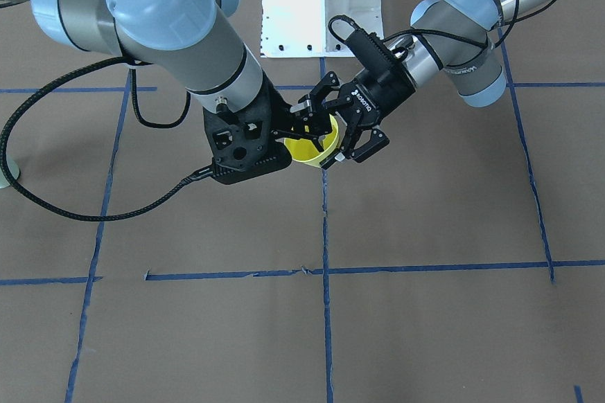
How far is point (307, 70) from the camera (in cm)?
101.2
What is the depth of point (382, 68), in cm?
61.2
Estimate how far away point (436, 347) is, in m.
0.79
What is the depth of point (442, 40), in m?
0.66
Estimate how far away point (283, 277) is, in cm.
82.9
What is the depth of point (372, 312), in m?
0.81
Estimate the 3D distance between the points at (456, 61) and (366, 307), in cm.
41.8
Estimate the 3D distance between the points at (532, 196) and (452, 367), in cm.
36.4
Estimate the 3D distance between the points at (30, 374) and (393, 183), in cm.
67.8
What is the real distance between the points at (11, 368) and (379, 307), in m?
0.59
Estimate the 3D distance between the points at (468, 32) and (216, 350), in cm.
61.6
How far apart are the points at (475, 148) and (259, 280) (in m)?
0.49
